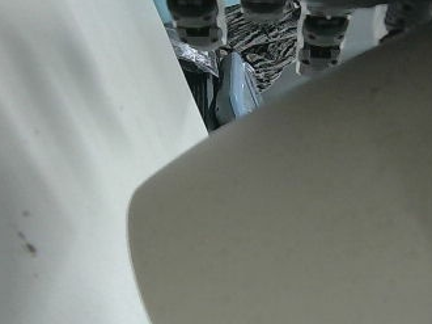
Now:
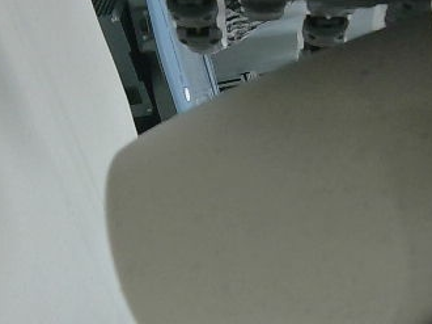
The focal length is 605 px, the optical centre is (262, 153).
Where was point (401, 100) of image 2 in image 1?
moved
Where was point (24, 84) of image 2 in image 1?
hidden
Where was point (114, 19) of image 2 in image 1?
hidden
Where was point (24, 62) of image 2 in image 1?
hidden
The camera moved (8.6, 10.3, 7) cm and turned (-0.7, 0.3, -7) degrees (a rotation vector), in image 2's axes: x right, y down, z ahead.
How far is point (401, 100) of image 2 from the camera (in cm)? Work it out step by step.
Same point in image 1: it moved, so can't triangulate
Estimated depth ~ 10.7 cm
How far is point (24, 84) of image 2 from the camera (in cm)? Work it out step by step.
Same point in image 1: hidden, so can't triangulate
Estimated depth ~ 33.8 cm
